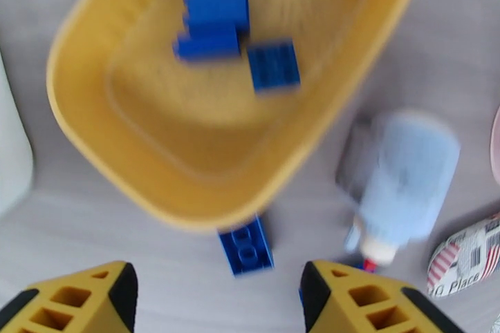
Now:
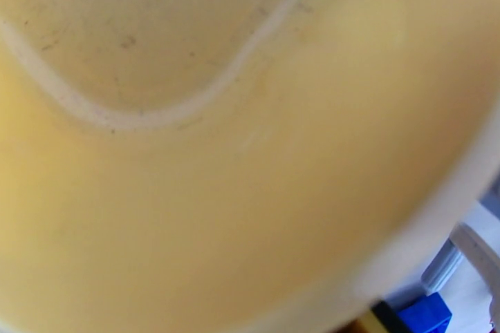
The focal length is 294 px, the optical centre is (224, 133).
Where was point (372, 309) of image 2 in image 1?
on the gripper
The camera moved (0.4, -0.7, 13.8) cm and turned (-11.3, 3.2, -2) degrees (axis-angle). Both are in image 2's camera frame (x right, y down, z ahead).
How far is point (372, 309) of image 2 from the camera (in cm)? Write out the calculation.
In image 1: it moves with the camera, so can't triangulate
Depth ~ 5.5 cm
